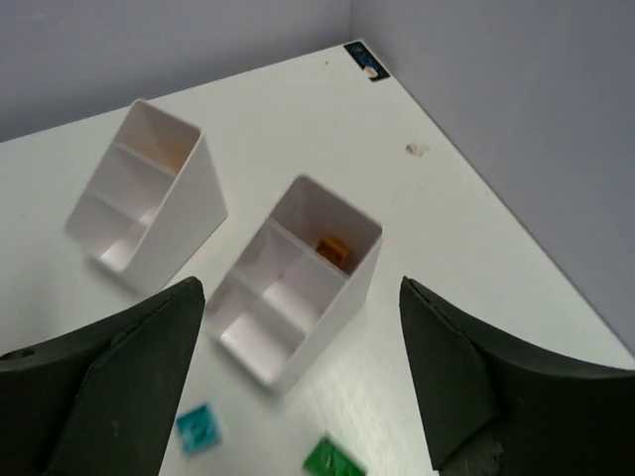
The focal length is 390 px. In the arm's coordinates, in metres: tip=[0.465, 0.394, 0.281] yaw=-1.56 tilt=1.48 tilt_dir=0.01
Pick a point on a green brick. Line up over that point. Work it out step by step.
Green brick: pixel (327, 460)
Where the gripper would land: (308, 414)
Error right in the image ~ 0.018 m
Error up in the image ~ -0.039 m
Image right, in the arm's axes = (cos(yaw), sin(yaw)) = (cos(-1.56), sin(-1.56)) = (0.011, -1.000)
Image up, in the arm's axes = (-sin(yaw), cos(yaw)) = (1.000, 0.011)
Move = error right * image right + error up * image up = 0.018 * (0.011, -1.000) + (-0.039) * (1.000, 0.011) = (-0.039, -0.018) m
Goal = tip + move = (0.465, 0.394) + (-0.039, -0.018) = (0.426, 0.376) m
Distance to move = sqrt((-0.039)**2 + (-0.018)**2) = 0.043 m
Lined up to begin with (within 0.02 m)? 0.043 >= 0.02, so no
